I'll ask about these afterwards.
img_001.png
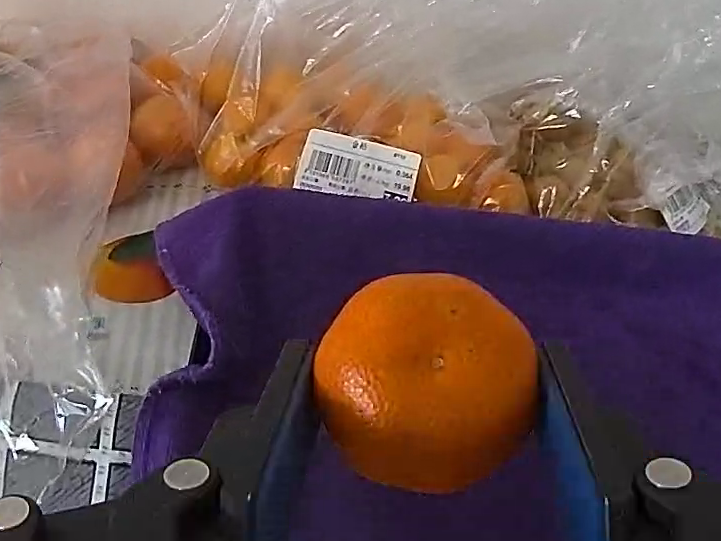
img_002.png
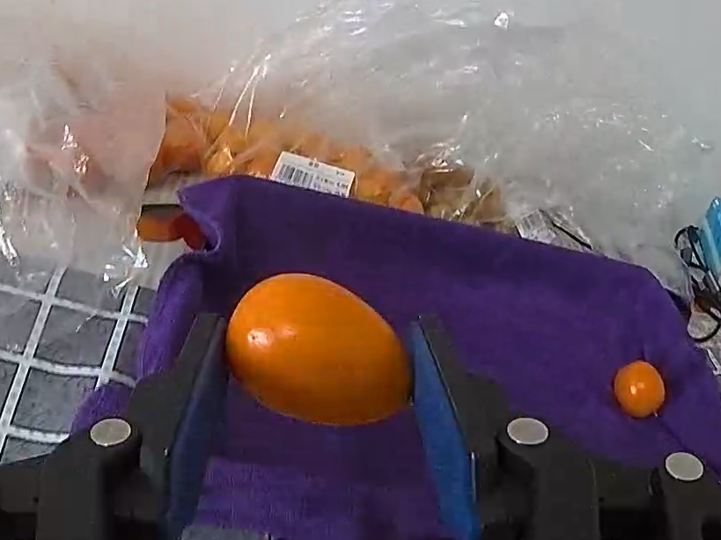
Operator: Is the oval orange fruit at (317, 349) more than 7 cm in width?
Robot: No.
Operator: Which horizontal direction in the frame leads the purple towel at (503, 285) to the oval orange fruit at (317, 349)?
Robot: Left.
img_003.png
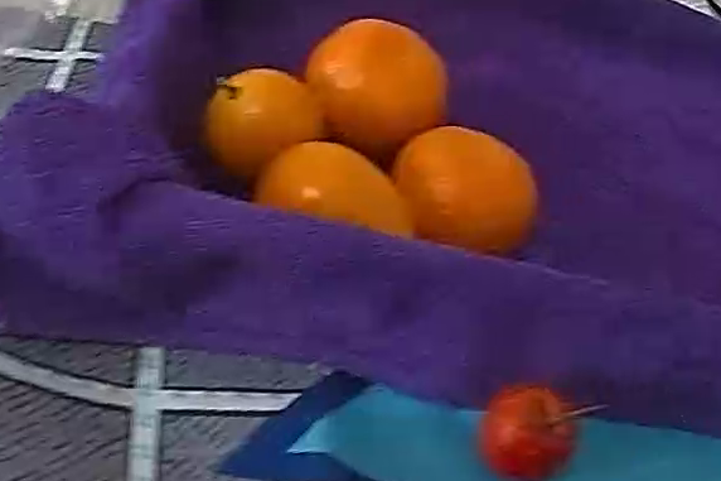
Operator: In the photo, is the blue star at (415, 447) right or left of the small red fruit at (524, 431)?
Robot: Left.
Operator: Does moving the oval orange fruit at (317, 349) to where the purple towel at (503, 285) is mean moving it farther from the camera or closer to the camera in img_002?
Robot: Farther.
